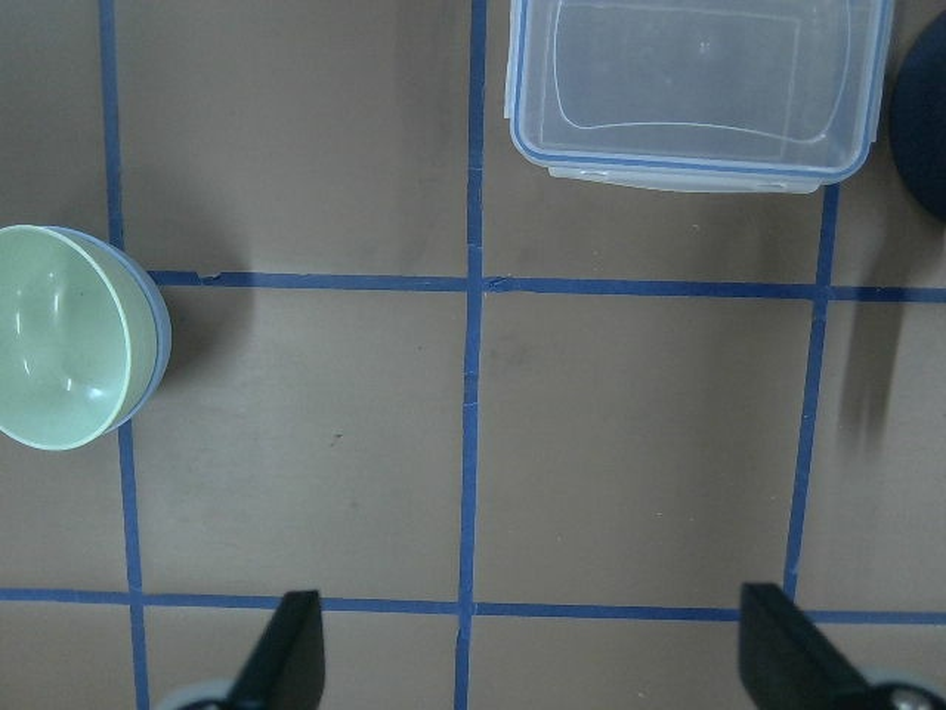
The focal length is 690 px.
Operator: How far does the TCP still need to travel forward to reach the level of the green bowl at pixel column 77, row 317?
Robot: 31.3 cm
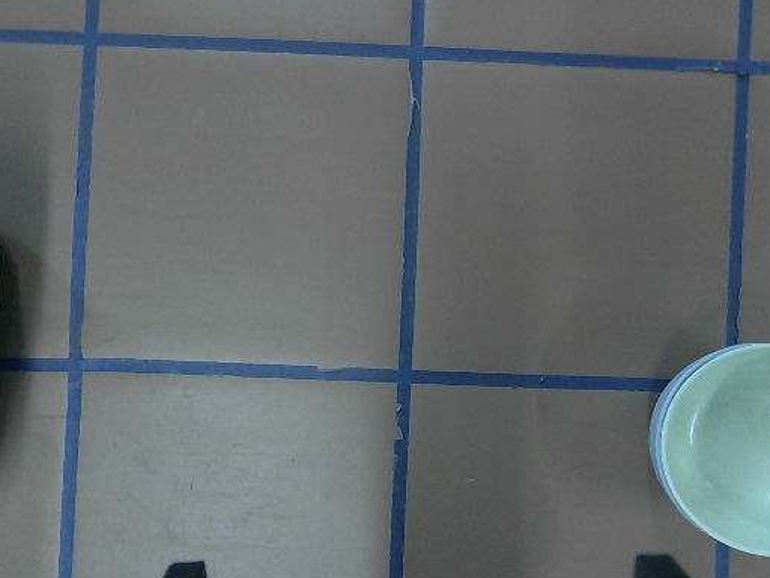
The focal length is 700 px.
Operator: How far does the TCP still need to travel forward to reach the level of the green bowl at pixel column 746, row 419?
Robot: 34.2 cm
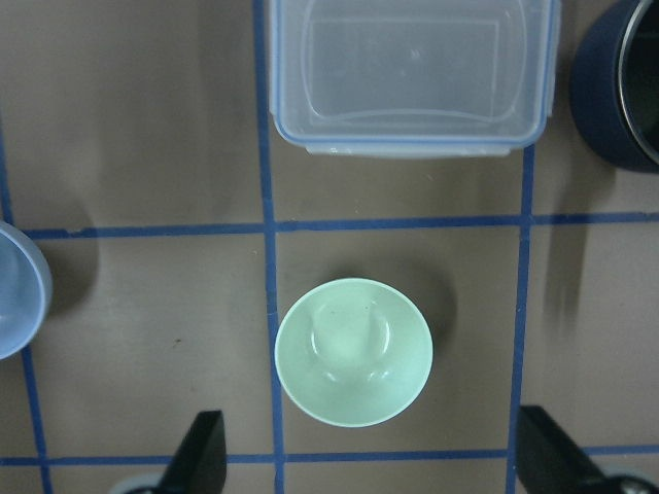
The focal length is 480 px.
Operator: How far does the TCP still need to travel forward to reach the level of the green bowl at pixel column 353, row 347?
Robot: 29.6 cm
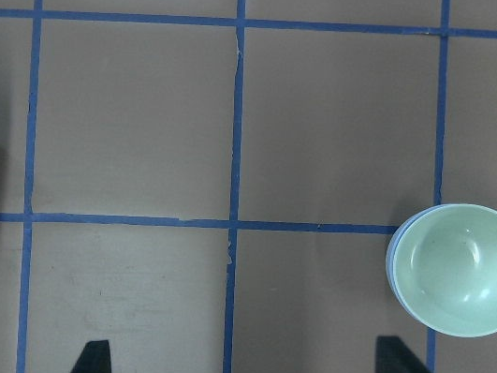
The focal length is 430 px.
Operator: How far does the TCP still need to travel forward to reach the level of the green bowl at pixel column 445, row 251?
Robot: 34.1 cm
